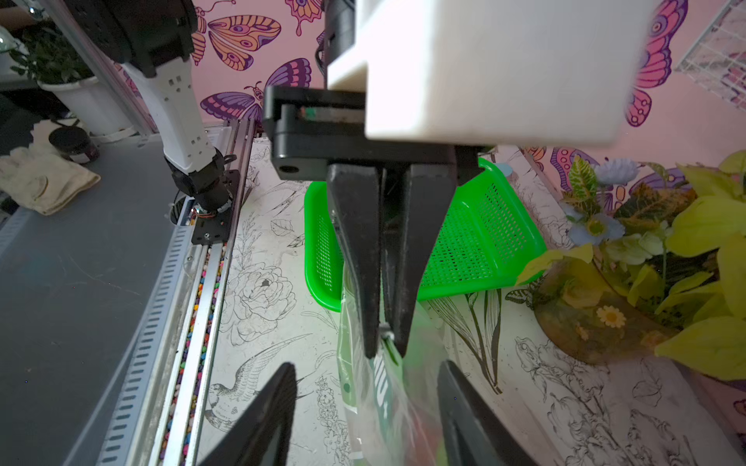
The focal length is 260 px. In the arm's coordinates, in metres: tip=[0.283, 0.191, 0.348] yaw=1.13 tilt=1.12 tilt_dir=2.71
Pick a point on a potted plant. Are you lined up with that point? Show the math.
Potted plant: at (649, 285)
Where the gripper would land if lowered straight down: (368, 391)
Error right in the picture ≈ 0.314 m
Error up in the picture ≈ 0.118 m
Picture right, in the arm's axes = (cos(yaw), sin(yaw)) = (cos(1.13), sin(1.13)) = (0.427, 0.904)
Picture up, in the arm's axes = (-sin(yaw), cos(yaw)) = (-0.904, 0.427)
Move = error right * picture right + error up * picture up = 0.314 * (0.427, 0.904) + 0.118 * (-0.904, 0.427) = (0.027, 0.334) m
Target = tip + move = (0.283, 0.191) + (0.027, 0.334) = (0.310, 0.525) m
Length of the move = sqrt(0.027^2 + 0.334^2) = 0.335 m
Lined up (within 0.02 m)? 0.335 >= 0.02, so no
